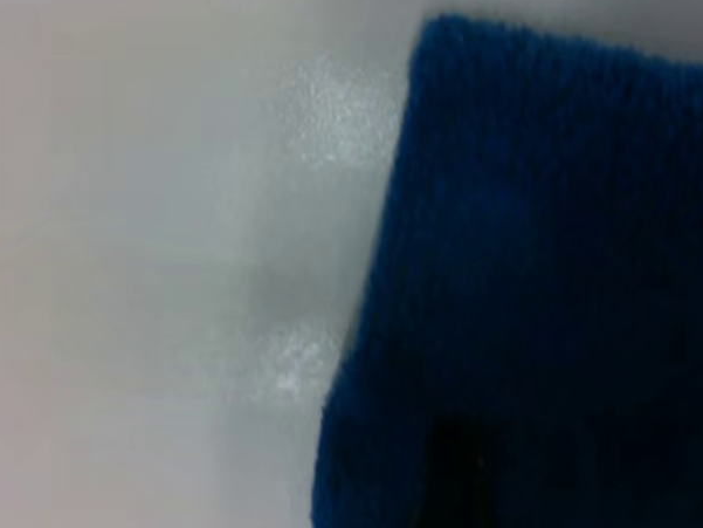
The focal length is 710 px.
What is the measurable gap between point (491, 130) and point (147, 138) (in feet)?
0.188

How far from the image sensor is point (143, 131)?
0.119m

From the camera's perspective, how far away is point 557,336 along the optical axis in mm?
123

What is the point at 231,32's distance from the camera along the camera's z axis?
11.5 cm

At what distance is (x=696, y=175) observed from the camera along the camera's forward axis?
0.380 feet

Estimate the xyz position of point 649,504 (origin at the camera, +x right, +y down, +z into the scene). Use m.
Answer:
(0.053, 0.042, 0.127)

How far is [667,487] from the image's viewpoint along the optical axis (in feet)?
0.413

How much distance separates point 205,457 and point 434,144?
0.072 metres

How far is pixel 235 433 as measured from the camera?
0.133m

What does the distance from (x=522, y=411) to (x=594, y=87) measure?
5.6cm

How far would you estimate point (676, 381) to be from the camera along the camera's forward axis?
0.400ft

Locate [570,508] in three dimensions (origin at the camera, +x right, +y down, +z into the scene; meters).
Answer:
(0.039, 0.044, 0.129)

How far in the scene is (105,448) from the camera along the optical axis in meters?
0.134

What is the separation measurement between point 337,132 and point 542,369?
0.054 m

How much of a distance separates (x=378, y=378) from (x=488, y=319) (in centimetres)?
2.3

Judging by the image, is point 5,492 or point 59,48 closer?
point 59,48

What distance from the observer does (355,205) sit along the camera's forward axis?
0.122 m

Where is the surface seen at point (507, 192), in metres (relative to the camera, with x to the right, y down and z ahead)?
(0.026, -0.012, 0.120)

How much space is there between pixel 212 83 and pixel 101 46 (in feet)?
0.060
